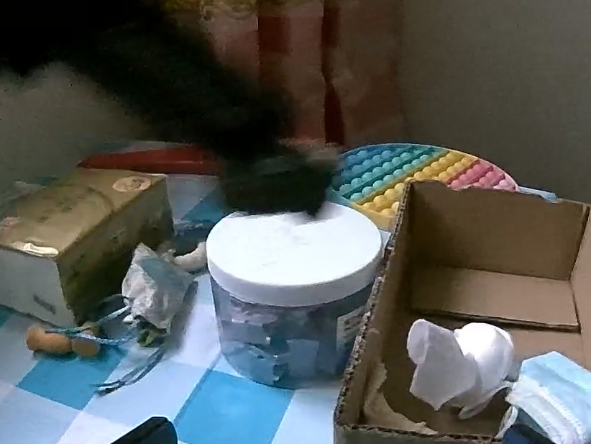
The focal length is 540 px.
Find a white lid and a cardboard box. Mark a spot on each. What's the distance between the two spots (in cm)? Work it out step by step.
White lid: pixel (289, 259), depth ~ 27.1 cm
Cardboard box: pixel (54, 259), depth ~ 28.9 cm
Difference in the image plane ~ 14.7 cm
Depth difference = 28.9 - 27.1 = 1.8 cm
Distance = sqrt(difference in the image plane**2 + depth difference**2) = sqrt(14.7**2 + 1.8**2) = 14.8 cm
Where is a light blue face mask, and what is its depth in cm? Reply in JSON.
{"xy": [561, 399], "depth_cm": 21.3}
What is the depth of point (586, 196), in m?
1.16
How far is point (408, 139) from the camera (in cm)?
119.7
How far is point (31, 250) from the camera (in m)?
0.29
